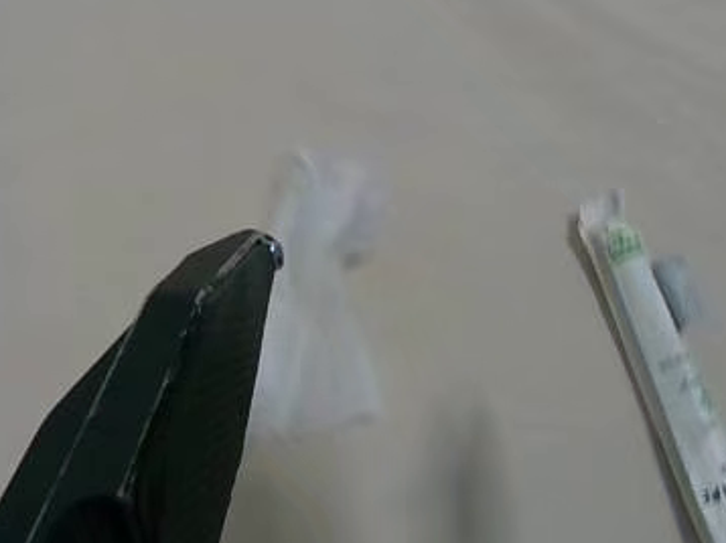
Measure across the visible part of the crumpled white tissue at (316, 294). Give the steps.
Real size ≈ 10.6 cm
Edges: (316, 431), (318, 153)
Size in the image = √((318 − 316)² + (431 − 153)²) = 278 px
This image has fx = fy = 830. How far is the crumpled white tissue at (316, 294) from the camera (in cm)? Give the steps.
Depth = focal length × real size ÷ size in the image = 830 × 10.6 ÷ 278 = 31.6 cm
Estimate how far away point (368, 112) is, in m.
0.34
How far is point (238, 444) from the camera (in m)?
0.09
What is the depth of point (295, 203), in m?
0.32
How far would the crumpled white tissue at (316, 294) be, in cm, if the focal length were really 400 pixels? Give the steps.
Depth = focal length × real size ÷ size in the image = 400 × 10.6 ÷ 278 = 15.3 cm
